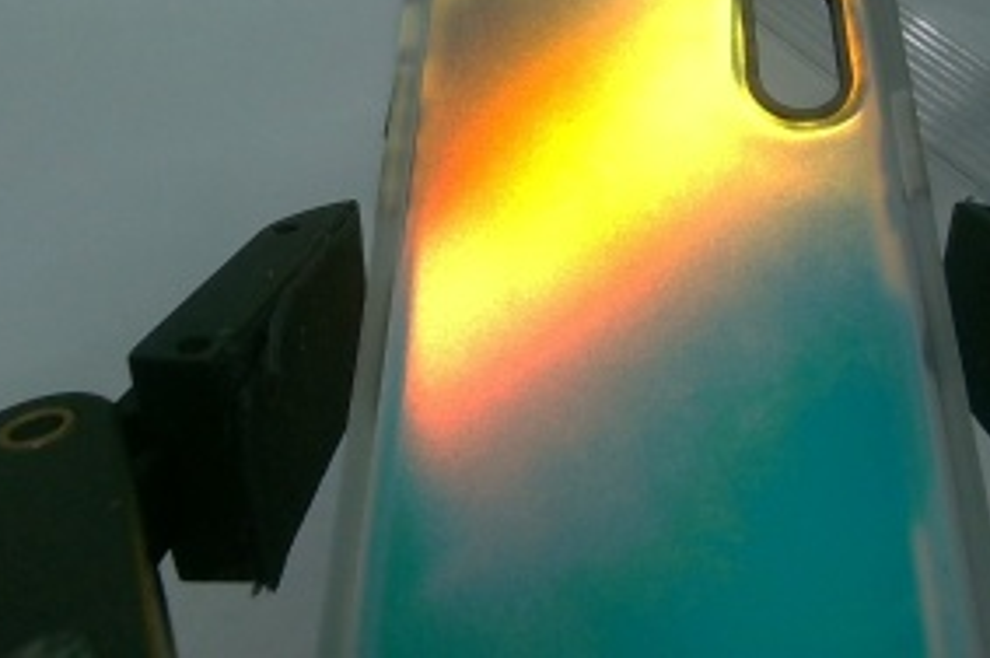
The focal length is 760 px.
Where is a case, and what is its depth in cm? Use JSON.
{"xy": [659, 453], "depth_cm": 7.7}
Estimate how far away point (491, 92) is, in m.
0.097
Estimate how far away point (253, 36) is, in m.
0.252
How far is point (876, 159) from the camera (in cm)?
8.9
